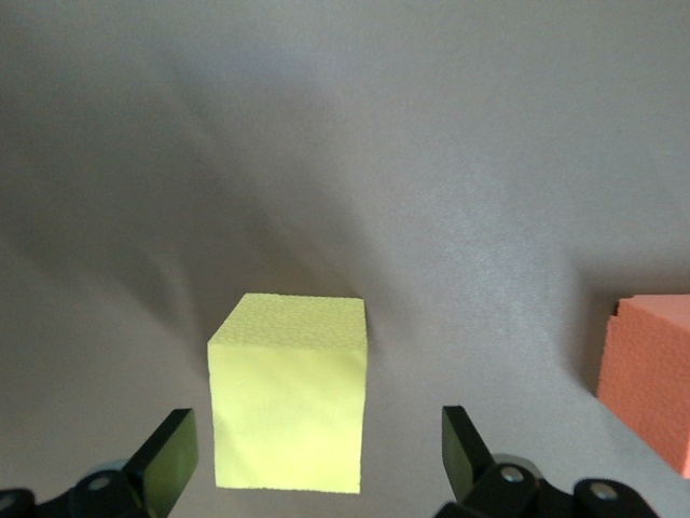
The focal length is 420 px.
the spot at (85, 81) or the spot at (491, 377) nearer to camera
The spot at (85, 81).
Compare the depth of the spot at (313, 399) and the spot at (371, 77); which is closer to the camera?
The spot at (313, 399).
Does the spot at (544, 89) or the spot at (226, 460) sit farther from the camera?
The spot at (544, 89).
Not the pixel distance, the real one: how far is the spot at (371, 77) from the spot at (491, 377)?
0.160 metres.
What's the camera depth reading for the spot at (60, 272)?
0.207 metres.
